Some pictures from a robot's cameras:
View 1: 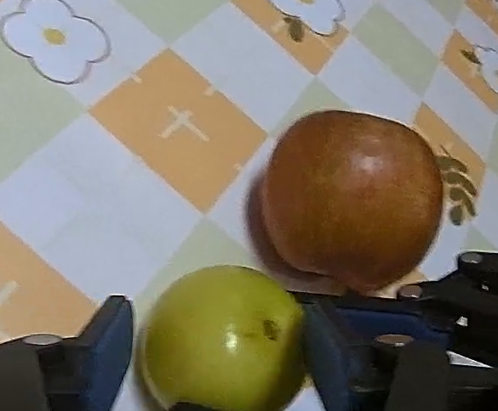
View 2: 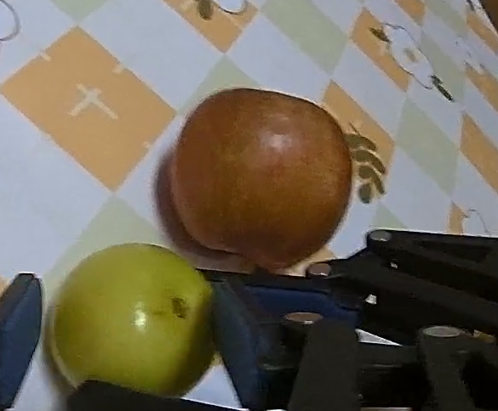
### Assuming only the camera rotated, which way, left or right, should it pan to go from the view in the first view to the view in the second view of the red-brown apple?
right

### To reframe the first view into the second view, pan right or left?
right

